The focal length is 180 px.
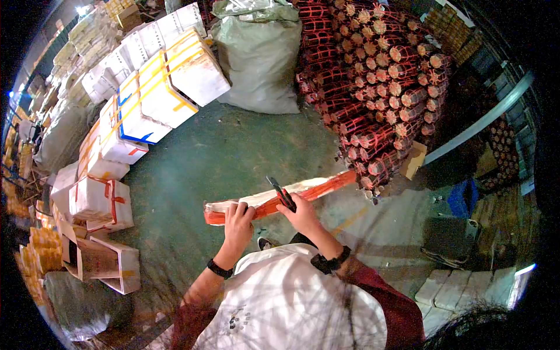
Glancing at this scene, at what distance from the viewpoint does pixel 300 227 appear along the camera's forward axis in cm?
45.5

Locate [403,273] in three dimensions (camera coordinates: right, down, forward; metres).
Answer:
(1.376, 1.092, 1.317)

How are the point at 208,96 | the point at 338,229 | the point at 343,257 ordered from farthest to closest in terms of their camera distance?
the point at 338,229
the point at 208,96
the point at 343,257

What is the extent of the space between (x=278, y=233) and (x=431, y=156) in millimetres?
1948

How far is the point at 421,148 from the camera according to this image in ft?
5.044

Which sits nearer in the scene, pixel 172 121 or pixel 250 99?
pixel 172 121

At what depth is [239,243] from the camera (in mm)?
428

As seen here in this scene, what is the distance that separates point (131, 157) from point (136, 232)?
0.755 meters

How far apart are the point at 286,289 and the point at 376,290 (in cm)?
22.9

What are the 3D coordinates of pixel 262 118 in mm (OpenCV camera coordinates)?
(-131, -579, 1901)

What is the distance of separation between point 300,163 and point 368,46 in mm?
1369

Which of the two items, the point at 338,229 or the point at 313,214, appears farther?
the point at 338,229

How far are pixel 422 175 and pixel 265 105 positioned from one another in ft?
6.521

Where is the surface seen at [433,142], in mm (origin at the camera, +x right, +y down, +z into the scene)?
(1853, -337, 1461)

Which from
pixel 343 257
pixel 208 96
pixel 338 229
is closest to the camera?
pixel 343 257

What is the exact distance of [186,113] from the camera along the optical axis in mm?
1370

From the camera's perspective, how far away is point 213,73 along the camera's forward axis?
1130 mm

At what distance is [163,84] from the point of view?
3.317 feet

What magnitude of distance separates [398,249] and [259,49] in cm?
231.3

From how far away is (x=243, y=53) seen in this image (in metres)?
1.186

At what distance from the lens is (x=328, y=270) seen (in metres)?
0.408

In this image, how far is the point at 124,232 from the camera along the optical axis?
1303 mm
